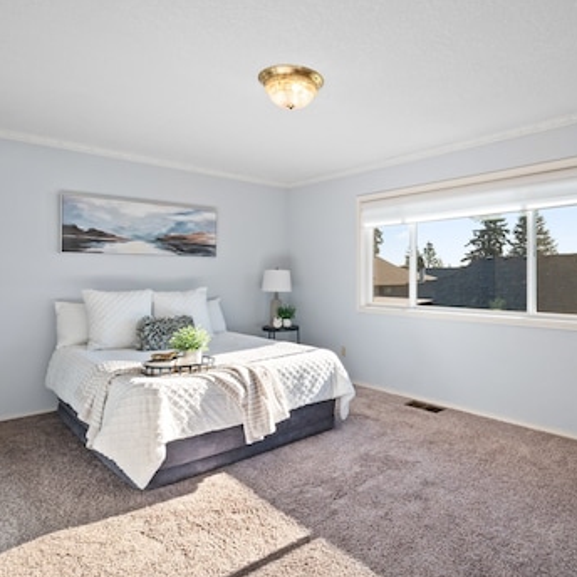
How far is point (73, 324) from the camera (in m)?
3.77
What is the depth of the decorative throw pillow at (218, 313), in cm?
457.8
